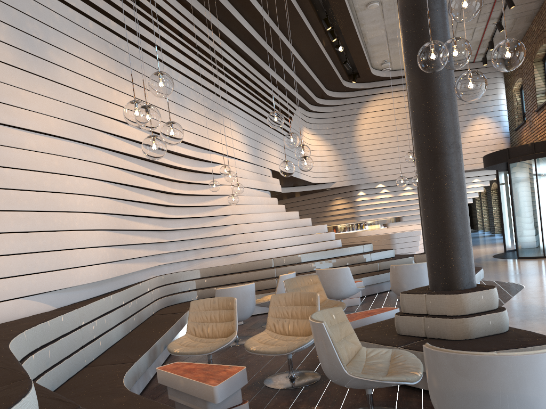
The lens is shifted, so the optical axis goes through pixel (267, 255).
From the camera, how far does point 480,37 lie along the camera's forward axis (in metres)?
13.1

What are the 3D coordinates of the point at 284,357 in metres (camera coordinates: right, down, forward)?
(0.18, 1.12, 5.14)

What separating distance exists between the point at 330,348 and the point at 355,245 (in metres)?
7.44

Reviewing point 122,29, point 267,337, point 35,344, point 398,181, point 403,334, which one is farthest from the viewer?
point 398,181

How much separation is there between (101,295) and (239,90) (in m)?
5.85

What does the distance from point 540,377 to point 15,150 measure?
4.09 metres

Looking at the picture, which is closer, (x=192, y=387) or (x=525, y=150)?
(x=192, y=387)

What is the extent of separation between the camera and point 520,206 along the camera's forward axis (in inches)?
454

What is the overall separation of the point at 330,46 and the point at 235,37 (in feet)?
11.7

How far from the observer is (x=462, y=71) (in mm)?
15352

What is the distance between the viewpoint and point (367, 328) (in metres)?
4.46

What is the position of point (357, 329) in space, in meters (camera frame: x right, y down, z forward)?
(0.86, 0.71, 4.47)

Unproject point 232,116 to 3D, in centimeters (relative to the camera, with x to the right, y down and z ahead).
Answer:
(-66, -266, 898)

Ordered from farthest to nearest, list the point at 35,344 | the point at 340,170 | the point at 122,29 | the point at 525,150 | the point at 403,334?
the point at 340,170 → the point at 525,150 → the point at 122,29 → the point at 403,334 → the point at 35,344

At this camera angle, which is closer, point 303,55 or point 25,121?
point 25,121

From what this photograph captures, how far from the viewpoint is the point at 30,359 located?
3.16 metres

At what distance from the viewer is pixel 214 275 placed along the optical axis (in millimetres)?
8446

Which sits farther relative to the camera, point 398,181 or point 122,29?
point 398,181

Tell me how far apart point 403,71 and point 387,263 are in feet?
28.1

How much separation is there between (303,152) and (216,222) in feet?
12.3

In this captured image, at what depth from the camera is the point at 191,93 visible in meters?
7.35

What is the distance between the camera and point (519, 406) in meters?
1.88

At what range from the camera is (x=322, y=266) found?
360 inches
